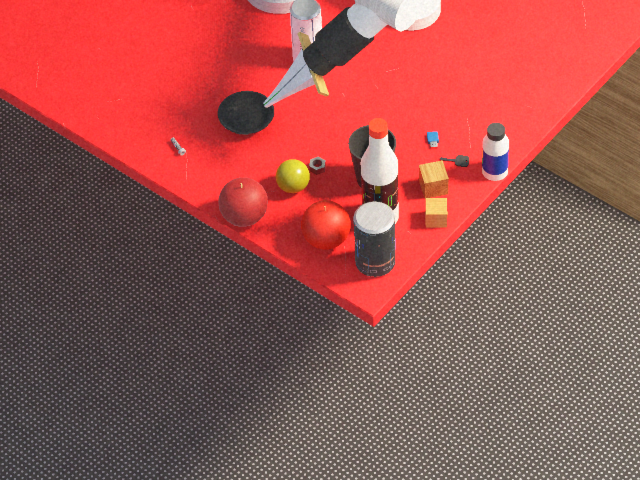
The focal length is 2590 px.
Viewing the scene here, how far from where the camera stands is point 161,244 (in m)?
5.275

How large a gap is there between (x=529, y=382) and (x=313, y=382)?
0.420 metres

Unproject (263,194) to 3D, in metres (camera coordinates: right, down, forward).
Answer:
(-0.093, -0.075, 4.261)

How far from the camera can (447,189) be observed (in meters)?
4.312

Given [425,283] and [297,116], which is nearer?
[297,116]

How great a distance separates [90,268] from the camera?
5.243m

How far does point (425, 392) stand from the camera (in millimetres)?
5026

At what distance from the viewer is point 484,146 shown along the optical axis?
168.73 inches

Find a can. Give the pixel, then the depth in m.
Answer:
(374, 239), 4.138 m

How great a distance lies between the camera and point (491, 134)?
13.974ft

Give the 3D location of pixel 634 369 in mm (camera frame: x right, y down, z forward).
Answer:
(612, 252, 5042)

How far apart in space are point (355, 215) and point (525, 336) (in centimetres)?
104.1

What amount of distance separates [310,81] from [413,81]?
0.279 metres

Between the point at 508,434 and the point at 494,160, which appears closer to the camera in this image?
the point at 494,160

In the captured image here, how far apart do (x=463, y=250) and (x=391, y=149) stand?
3.563ft

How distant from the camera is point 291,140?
14.460 feet

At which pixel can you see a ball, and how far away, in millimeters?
[292, 176], 4293 millimeters

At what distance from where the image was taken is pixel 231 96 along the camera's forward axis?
444.4cm
